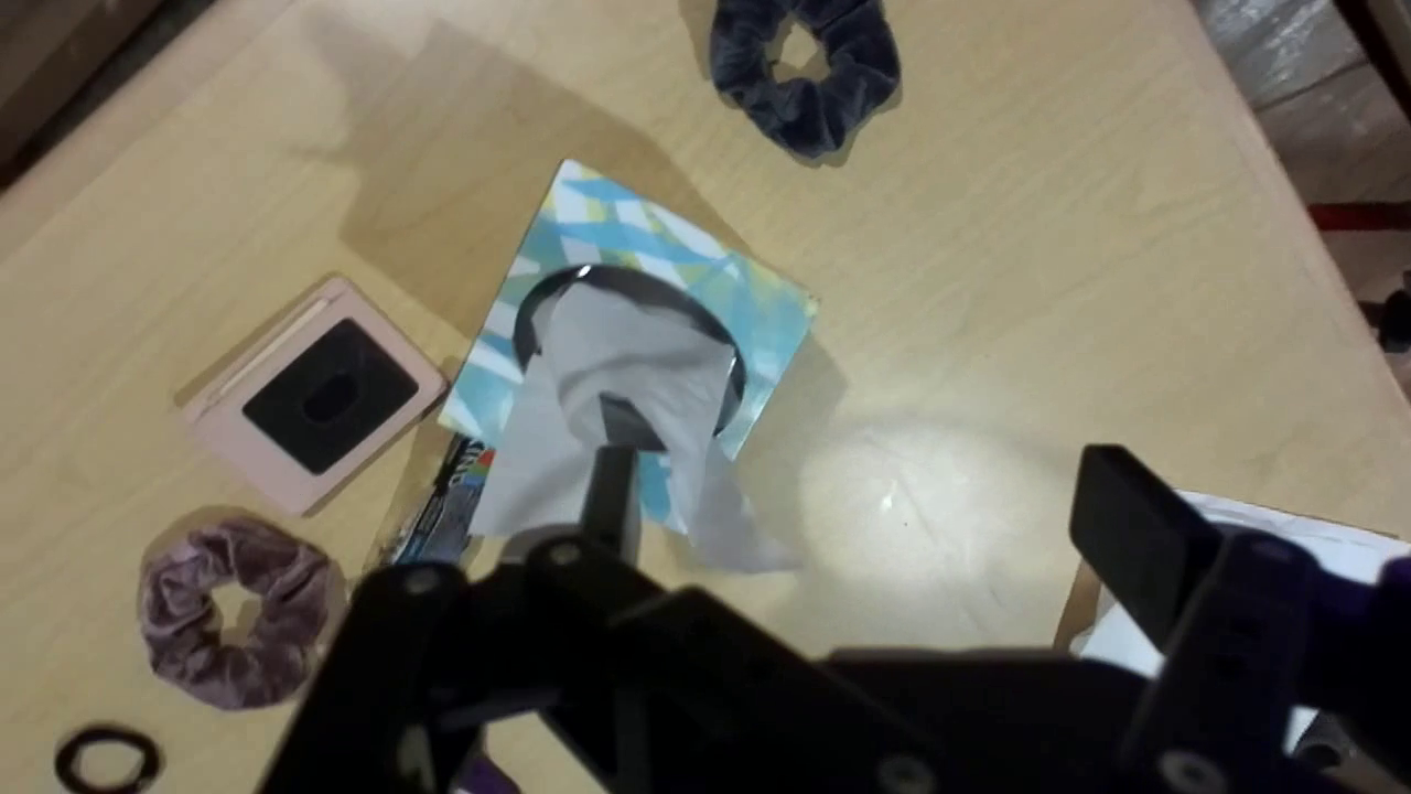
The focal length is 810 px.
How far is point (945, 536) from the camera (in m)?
0.489
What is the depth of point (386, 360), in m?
0.418
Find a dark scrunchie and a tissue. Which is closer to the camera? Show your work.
Dark scrunchie: pixel (806, 111), depth ≈ 40.3 cm
Tissue: pixel (624, 351), depth ≈ 23.9 cm
Comparison: 23.9 < 40.3
Closer: tissue
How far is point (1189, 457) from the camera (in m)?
0.493
